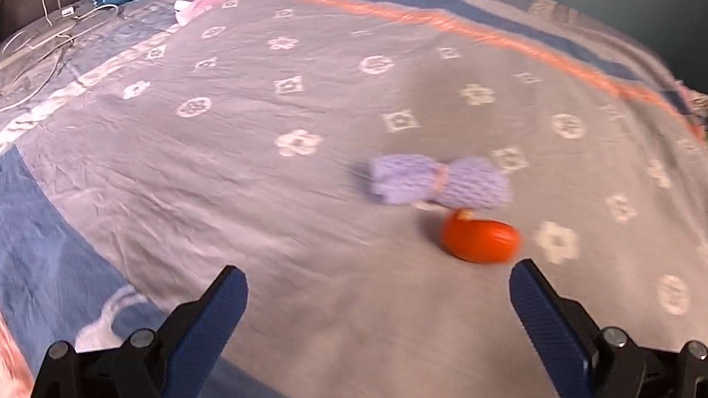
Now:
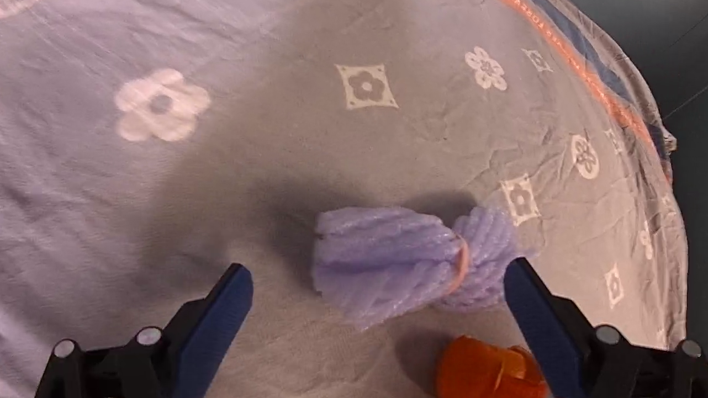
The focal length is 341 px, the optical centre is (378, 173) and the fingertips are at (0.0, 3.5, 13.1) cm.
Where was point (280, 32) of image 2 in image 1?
[349, 105]
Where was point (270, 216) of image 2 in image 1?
[353, 177]
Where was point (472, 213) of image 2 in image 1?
[457, 160]
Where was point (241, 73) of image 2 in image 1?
[333, 126]
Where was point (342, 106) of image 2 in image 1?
[387, 131]
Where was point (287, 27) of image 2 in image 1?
[352, 102]
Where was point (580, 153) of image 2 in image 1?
[563, 124]
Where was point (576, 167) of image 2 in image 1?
[559, 133]
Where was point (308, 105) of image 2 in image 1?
[369, 133]
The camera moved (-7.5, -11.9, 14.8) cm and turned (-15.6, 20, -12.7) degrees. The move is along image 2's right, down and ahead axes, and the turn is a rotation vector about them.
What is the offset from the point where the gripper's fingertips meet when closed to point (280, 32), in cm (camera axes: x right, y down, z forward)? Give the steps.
Match in image 1: (349, 105)
Lens distortion: too large to triangulate
Depth by eye ~ 18.9 cm
Right of the camera ~ -6.0 cm
Down from the camera ~ -8.6 cm
Offset = (right, down, depth) - fingertips = (-6.0, -8.6, 18.9) - (0.0, 3.5, 13.1) = (-6.0, -12.1, 5.8) cm
Between the fingers? no
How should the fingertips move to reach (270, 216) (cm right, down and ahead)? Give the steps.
Match in image 1: (353, 177)
Lens distortion: small
With the camera's turn undone = (353, 177) rotated by (15.6, -20, 12.7) degrees = (232, 57)
Parallax in y = 57 - 216 = -159 px
Pixels from centre = 57 - 173 = -116 px
Depth = (focal length * move down - pixels from centre * move ahead) / parallax = (341 * (-11.9) - (-116) * 14.8) / (-159) = (-4057.9 - (-1716.8)) / (-159) = -2341.1 / (-159) = 14.7 cm
Right of the camera ~ -4.9 cm
Down from the camera ~ 1.9 cm
Offset = (right, down, depth) - fingertips = (-4.9, 1.9, 14.7) - (0.0, 3.5, 13.1) = (-4.9, -1.6, 1.6) cm
Between the fingers? no
